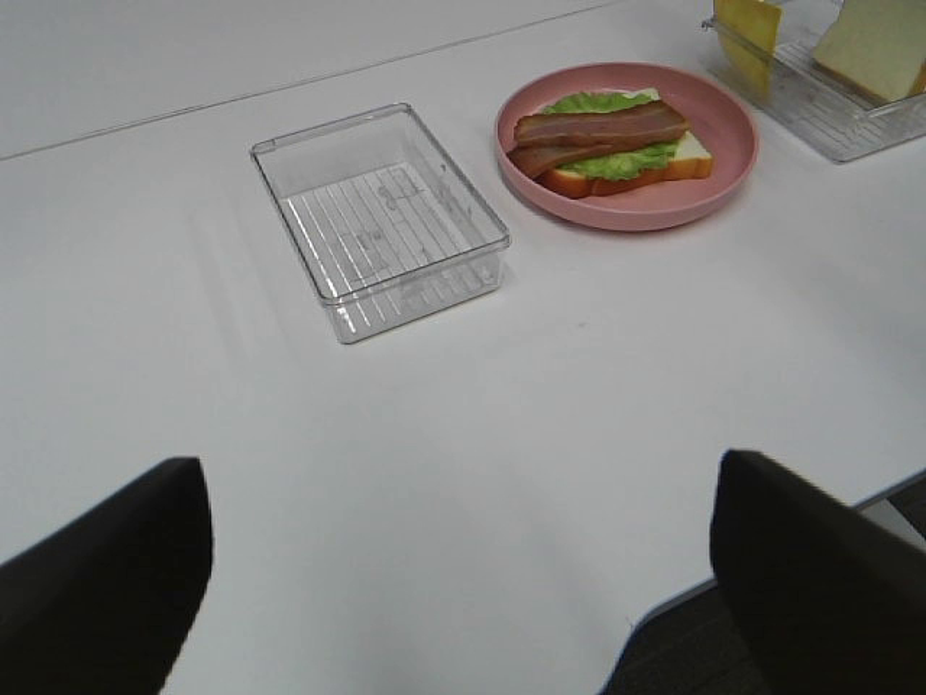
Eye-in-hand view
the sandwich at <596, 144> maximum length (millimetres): 151
